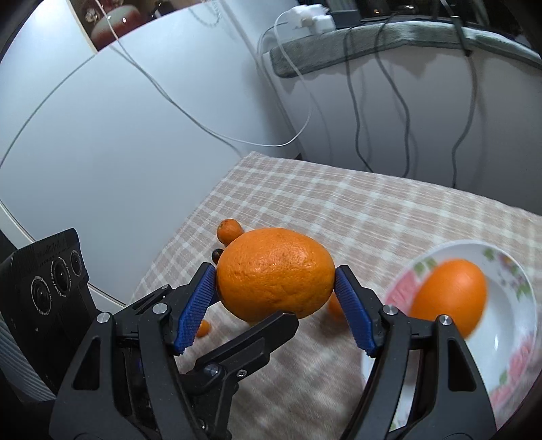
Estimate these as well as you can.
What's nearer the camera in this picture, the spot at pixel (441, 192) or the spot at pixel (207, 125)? The spot at pixel (441, 192).
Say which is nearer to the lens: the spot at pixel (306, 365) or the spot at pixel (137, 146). The spot at pixel (306, 365).
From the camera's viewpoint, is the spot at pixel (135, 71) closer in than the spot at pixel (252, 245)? No.
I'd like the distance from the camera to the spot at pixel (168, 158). 0.356 metres.
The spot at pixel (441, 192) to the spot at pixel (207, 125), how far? 0.432 metres.
